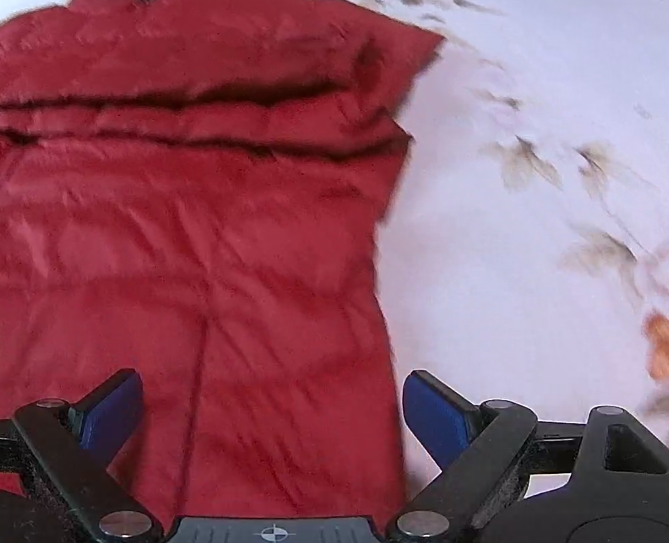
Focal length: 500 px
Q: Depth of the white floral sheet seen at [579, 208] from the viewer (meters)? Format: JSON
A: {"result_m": 0.257}
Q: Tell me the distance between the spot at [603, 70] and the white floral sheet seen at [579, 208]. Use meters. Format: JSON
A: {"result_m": 0.206}
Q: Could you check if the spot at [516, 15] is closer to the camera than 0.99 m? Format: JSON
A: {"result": true}
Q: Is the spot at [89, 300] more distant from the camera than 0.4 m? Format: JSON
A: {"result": false}
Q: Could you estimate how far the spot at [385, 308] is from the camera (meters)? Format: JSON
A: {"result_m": 0.210}
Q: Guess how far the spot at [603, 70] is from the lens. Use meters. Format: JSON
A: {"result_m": 0.372}
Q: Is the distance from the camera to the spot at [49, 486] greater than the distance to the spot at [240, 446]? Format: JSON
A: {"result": false}
